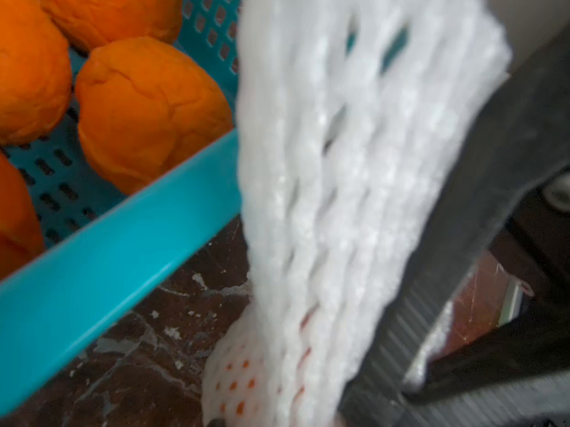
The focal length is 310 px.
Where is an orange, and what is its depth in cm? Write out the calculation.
Location: (154, 108)
Edges: (81, 143), (198, 66)
Span in the image = √((198 - 81)² + (143 - 66)²) = 140 px
True span ≈ 5.7 cm
Distance = focal length × true span / span in the image = 310 × 5.7 / 140 = 12.6 cm
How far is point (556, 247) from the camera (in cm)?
6.6
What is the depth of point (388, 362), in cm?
6.7
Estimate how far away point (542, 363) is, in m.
0.067
